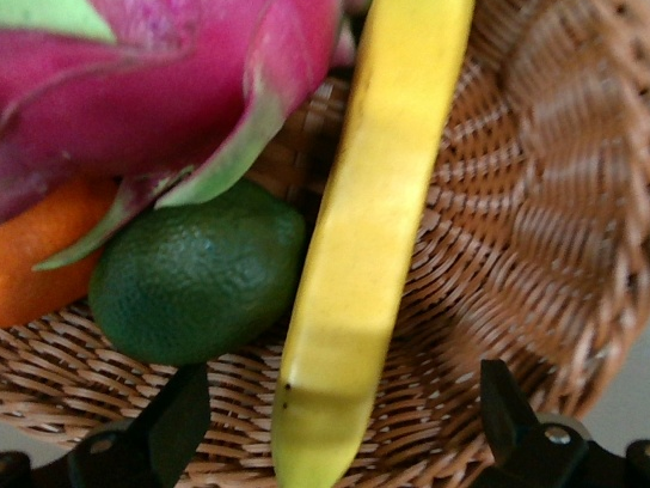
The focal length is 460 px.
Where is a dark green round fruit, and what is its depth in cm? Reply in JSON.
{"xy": [195, 273], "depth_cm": 15.6}
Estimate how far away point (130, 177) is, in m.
0.15
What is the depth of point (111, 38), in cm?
11.1
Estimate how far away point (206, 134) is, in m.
0.14
